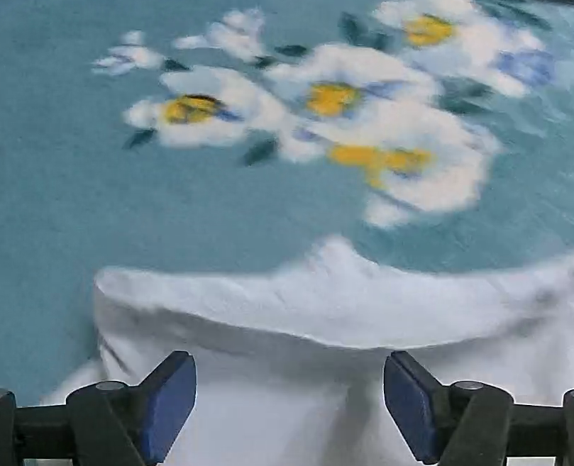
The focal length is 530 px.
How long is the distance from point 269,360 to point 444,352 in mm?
61

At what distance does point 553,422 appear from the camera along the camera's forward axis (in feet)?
0.292

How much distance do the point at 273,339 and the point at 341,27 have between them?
0.172 meters

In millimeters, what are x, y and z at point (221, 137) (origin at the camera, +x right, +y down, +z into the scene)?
(-29, -42, 229)

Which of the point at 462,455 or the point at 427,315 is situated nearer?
the point at 462,455

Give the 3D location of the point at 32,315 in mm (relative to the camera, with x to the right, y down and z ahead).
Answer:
(-99, 32, 188)

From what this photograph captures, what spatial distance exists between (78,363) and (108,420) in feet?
0.359

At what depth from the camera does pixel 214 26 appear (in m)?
0.254

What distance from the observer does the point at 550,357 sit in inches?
7.37

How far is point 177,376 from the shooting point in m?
0.122

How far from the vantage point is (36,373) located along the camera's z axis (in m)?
0.179

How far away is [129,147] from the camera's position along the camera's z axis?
0.223 metres

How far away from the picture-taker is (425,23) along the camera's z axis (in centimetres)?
26.7

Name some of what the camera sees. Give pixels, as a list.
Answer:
- white garment (431, 363)

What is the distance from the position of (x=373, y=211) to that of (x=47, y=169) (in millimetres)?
143

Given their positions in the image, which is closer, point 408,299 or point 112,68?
point 408,299

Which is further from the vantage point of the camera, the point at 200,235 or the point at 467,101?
the point at 467,101

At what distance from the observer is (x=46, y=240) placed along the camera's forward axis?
0.202m
